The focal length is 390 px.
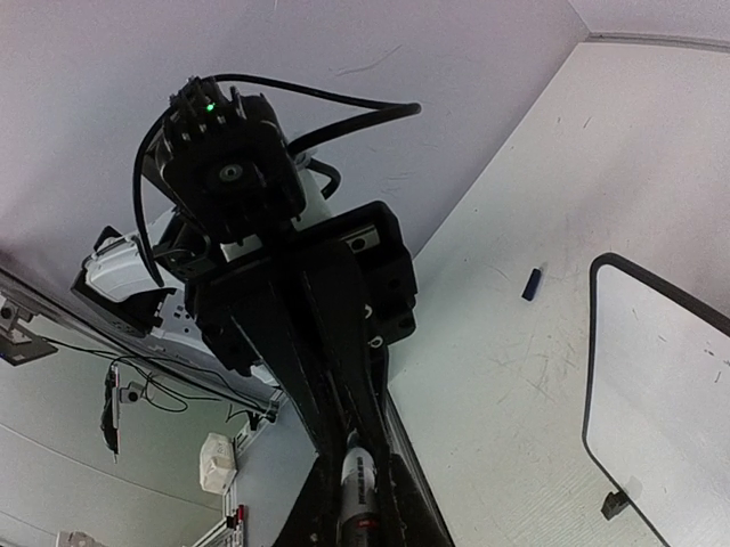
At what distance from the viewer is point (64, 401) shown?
111.8cm

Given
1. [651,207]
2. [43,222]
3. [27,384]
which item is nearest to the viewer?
[651,207]

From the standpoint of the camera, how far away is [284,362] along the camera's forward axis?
13.8 cm

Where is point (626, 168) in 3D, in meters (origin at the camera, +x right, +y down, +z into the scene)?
(0.343, -0.137, 0.407)

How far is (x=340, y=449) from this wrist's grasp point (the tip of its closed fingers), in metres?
0.028

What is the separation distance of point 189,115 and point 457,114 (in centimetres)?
63.4

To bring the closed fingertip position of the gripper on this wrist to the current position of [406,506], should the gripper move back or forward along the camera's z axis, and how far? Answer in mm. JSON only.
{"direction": "back", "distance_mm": 27}

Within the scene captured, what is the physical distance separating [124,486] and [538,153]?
1.880 meters

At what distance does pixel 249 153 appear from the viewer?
106 mm

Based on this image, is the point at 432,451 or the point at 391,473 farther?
the point at 432,451

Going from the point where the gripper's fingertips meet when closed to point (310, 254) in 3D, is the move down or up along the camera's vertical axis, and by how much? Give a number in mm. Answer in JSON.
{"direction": "up", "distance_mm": 60}

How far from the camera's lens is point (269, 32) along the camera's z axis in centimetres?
51.4

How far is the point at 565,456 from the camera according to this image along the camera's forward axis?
1.062 ft

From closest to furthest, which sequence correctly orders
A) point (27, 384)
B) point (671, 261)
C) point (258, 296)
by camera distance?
point (258, 296) → point (671, 261) → point (27, 384)

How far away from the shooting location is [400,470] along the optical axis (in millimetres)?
81

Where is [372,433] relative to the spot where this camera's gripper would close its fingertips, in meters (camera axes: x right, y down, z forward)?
(0.003, 0.000, 0.027)

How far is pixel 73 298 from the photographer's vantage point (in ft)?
2.051

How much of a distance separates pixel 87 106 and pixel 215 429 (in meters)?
0.804

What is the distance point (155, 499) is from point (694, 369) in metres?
1.917

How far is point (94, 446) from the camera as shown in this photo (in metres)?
1.227

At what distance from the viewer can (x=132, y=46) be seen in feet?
1.537

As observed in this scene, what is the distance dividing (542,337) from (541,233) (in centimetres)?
15.3

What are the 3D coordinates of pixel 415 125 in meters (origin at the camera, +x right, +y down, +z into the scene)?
(0.100, -0.255, 0.633)

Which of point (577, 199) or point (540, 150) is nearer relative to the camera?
point (577, 199)

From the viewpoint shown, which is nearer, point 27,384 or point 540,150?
point 540,150

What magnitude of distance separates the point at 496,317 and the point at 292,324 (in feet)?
1.298

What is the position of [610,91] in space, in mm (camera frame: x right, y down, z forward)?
(391, -284, 473)
